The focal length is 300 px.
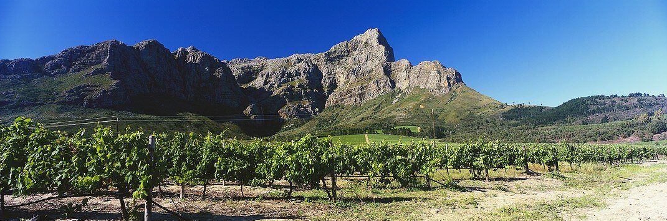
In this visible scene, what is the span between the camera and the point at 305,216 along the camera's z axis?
1162cm

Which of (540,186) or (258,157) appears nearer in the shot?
(258,157)

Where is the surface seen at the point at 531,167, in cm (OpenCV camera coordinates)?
(2317, 671, 3466)

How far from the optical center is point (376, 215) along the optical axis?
11.9m

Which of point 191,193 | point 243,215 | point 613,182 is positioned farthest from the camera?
point 613,182

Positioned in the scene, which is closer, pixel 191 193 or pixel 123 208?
pixel 123 208

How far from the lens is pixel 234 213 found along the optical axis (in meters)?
12.1

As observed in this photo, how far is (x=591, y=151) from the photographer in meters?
41.7

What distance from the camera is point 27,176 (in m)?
8.66

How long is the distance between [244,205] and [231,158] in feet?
10.3

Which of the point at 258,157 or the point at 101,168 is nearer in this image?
the point at 101,168

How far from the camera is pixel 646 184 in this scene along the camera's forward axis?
68.2ft

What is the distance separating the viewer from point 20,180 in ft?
29.3

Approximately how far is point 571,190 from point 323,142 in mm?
15904

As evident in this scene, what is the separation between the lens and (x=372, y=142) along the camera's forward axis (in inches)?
832

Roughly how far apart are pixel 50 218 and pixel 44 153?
3.03 metres

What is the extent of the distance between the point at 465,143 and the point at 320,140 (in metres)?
15.9

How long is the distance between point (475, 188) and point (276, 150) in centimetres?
1345

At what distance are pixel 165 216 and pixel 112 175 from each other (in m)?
3.03

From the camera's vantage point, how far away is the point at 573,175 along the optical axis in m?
27.0

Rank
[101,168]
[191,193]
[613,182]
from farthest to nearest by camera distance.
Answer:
1. [613,182]
2. [191,193]
3. [101,168]

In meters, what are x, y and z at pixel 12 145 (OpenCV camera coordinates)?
(-10.07, 1.09, 9.48)

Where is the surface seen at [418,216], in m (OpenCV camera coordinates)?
(3.36, 4.19, 11.76)
